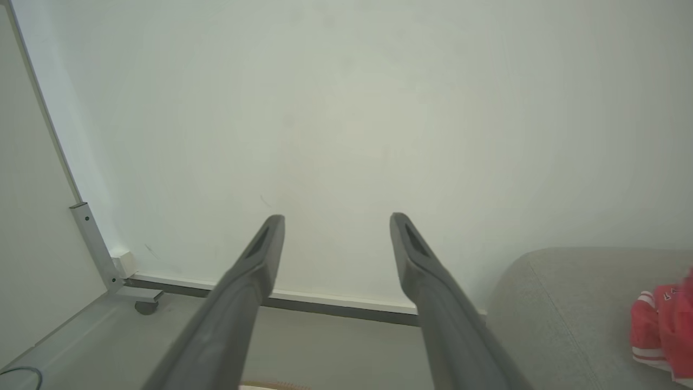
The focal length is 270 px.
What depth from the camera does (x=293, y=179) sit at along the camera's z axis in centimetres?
63.3

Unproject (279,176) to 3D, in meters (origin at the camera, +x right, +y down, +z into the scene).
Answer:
(-0.163, -0.095, 0.638)

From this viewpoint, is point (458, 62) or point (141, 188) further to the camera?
point (141, 188)

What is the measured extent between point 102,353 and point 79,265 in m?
0.250

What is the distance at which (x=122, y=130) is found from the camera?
2.272 ft

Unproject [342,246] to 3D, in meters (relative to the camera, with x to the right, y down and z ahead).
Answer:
(-0.013, 0.078, 0.674)

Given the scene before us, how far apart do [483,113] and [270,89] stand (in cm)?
43.2

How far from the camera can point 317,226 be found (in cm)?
66.8

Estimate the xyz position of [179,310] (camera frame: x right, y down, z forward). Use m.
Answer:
(-0.524, 0.296, 0.814)

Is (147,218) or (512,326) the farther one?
(147,218)

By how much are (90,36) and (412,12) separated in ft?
2.519

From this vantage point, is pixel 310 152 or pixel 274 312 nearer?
pixel 310 152

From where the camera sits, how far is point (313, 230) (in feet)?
2.213

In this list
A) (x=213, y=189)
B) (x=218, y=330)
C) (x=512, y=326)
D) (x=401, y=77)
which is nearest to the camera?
(x=218, y=330)

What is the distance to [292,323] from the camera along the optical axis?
75.7 cm

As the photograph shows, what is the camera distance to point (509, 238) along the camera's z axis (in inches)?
22.27

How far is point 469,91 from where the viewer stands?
1.581 ft

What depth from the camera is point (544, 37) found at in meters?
0.425

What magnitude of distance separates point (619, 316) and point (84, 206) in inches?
44.79

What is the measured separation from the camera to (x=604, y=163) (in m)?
0.472

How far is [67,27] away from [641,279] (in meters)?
1.251

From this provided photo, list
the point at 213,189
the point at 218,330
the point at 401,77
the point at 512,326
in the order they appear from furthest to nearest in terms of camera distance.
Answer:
the point at 213,189
the point at 401,77
the point at 512,326
the point at 218,330

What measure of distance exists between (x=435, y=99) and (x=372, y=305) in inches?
20.46
